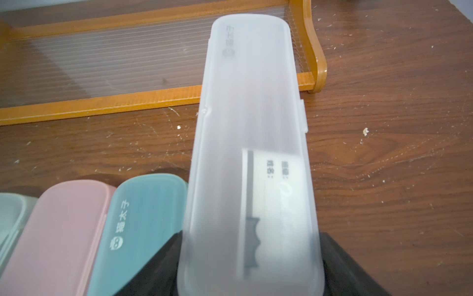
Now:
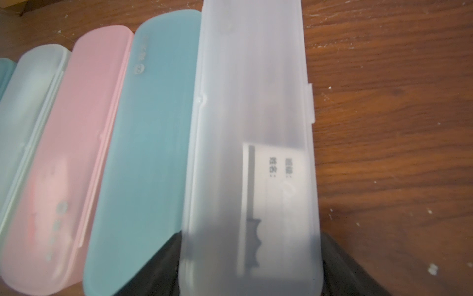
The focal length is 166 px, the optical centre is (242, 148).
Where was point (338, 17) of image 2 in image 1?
hidden
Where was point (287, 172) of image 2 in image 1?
moved
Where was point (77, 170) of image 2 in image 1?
out of view
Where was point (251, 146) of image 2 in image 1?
moved
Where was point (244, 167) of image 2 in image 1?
moved
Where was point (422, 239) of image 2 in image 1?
out of view
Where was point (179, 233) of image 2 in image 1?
on the gripper
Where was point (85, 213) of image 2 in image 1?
out of view
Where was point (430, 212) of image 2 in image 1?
out of view
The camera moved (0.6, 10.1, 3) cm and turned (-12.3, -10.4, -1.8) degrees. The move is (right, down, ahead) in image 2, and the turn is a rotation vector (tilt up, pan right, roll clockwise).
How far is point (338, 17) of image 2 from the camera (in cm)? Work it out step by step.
In image 1: hidden, so can't triangulate
Estimated depth ≈ 13.9 cm
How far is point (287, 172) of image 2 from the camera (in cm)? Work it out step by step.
In image 1: it moved, so can't triangulate
Estimated depth ≈ 9.5 cm
